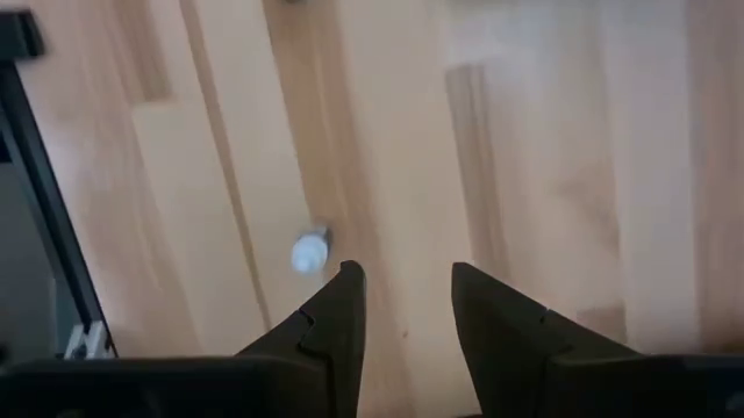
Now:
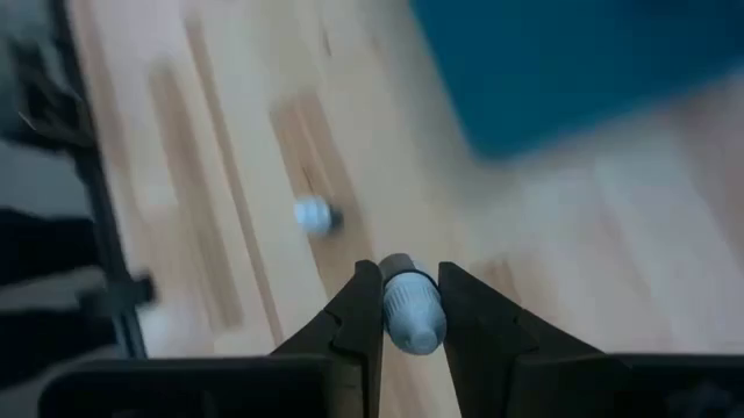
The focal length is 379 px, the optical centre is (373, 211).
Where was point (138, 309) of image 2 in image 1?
[18, 58]
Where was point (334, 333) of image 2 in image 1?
on the gripper
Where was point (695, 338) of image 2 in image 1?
[631, 162]
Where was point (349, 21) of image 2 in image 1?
out of view
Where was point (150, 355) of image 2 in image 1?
[42, 122]
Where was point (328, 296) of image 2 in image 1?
[281, 75]
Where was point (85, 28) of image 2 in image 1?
out of view
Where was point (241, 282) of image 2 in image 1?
[169, 44]
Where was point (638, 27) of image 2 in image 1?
out of view
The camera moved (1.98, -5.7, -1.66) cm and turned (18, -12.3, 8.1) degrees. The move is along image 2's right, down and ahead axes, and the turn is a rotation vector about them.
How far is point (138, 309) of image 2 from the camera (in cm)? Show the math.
Match in image 1: (18, 58)
Lens distortion: small
Without the rotation = (18, 58) rotated by (-18, 12.3, -8.1) degrees = (152, 233)
Shift in y = 233 - 309 = -76 px
Pixels from centre = 233 - 211 = 22 px
Depth = (focal length * move down - pixels from centre * move ahead) / shift = (379 * (-5.7) - 22 * (-1.66)) / (-76) = (-2160.3 - (-36.52)) / (-76) = -2123.78 / (-76) = 27.9 cm
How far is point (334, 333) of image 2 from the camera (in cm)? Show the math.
Match in image 1: it moves with the camera, so can't triangulate
Estimated depth: about 6.6 cm
